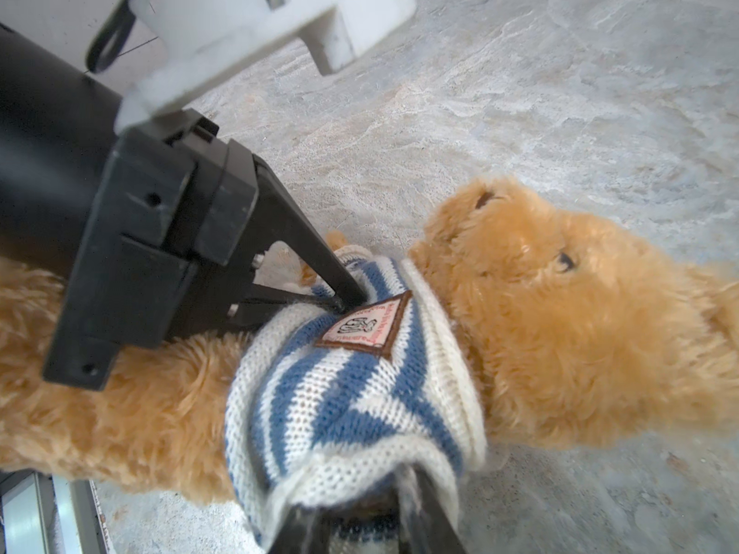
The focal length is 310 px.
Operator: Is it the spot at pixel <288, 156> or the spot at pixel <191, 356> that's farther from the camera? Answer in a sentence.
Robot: Looking at the spot at pixel <288, 156> and the spot at pixel <191, 356>, the one further back is the spot at pixel <288, 156>.
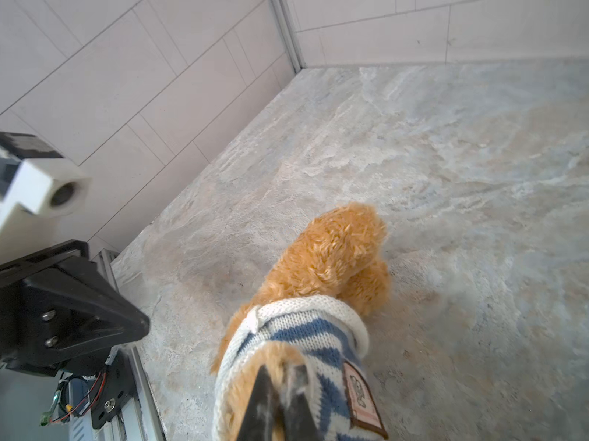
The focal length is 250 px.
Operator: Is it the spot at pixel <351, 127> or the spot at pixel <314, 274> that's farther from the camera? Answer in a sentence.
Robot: Looking at the spot at pixel <351, 127> and the spot at pixel <314, 274>, the one further back is the spot at pixel <351, 127>.
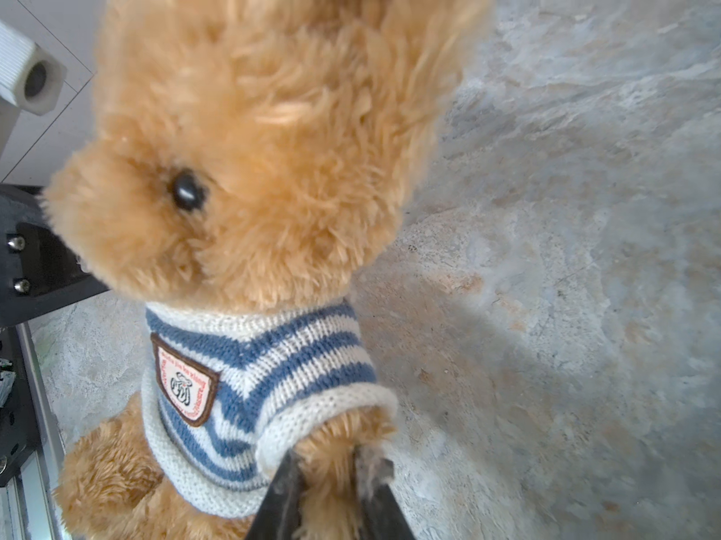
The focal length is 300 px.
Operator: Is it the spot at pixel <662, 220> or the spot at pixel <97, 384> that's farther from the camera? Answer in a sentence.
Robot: Looking at the spot at pixel <662, 220> and the spot at pixel <97, 384>, the one further back is the spot at pixel <97, 384>.
